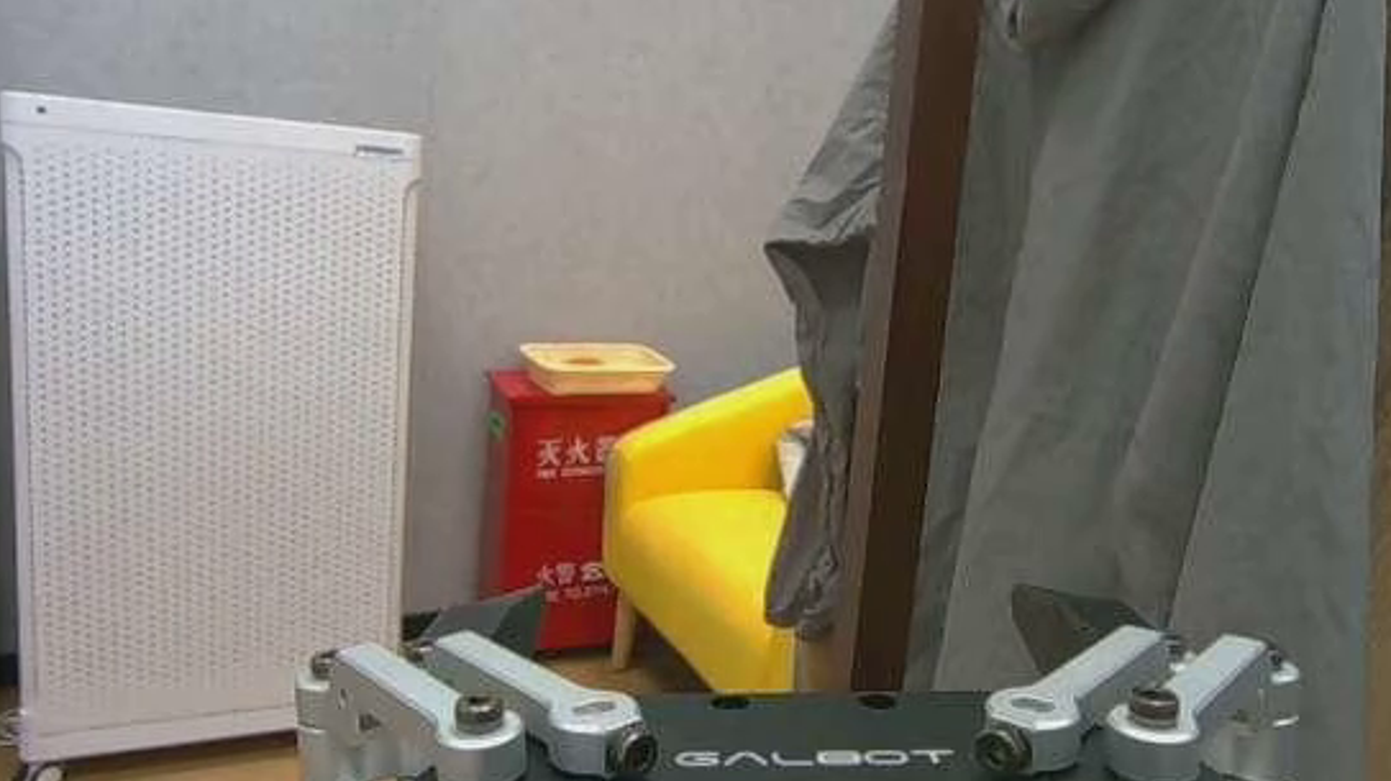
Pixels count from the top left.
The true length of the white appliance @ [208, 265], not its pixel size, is 1.02 m.
